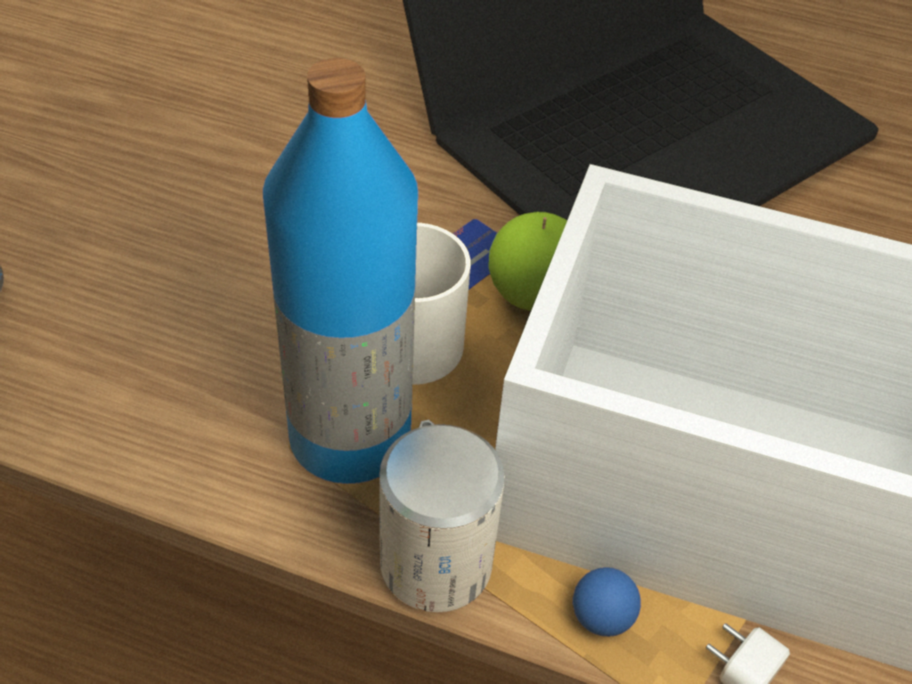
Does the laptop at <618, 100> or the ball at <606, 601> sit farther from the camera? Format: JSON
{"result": "laptop"}
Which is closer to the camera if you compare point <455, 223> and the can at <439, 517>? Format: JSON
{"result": "can at <439, 517>"}
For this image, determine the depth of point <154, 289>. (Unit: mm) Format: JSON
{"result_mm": 904}
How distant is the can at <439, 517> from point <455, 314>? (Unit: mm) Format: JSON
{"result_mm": 205}
